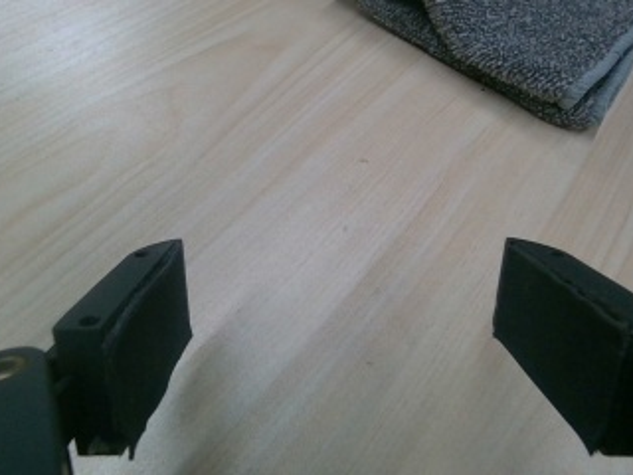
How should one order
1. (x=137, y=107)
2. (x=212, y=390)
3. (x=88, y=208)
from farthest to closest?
(x=137, y=107) > (x=88, y=208) > (x=212, y=390)

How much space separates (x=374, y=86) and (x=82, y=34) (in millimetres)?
130

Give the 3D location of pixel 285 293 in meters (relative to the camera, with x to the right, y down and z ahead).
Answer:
(-0.010, 0.018, 0.134)

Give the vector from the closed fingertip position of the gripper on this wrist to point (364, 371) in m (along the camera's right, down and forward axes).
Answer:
(0.009, 0.031, 0.012)

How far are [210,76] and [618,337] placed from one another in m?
0.166

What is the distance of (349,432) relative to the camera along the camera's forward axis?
0.117 m

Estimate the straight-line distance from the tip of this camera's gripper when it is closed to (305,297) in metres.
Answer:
0.025

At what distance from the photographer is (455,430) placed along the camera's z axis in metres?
0.120

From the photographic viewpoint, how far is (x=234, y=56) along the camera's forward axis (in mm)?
186

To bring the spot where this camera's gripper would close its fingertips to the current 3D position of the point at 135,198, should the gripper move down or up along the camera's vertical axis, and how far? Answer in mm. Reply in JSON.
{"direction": "up", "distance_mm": 21}

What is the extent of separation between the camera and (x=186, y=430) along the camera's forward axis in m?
0.112

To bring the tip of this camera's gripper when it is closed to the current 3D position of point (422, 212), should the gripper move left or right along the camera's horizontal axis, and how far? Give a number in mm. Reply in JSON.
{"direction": "right", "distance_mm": 33}

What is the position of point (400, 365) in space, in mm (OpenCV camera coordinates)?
(25, 38, 127)

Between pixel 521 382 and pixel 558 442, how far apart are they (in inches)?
0.68

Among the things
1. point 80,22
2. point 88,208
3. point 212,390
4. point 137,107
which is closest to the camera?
point 212,390

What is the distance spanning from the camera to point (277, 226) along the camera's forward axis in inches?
5.75

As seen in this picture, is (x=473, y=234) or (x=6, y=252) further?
(x=473, y=234)

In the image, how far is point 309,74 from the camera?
0.185m

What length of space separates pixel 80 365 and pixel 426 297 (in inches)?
4.10

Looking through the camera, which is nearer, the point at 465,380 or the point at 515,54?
the point at 465,380

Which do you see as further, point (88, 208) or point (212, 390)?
point (88, 208)

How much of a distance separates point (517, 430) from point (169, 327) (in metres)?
0.100

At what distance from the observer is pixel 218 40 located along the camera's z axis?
0.624 feet

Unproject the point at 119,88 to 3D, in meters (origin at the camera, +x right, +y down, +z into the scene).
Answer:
(-0.079, -0.060, 0.169)

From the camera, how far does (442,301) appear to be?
0.139m

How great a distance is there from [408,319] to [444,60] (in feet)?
0.415

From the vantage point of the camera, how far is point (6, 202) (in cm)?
13.8
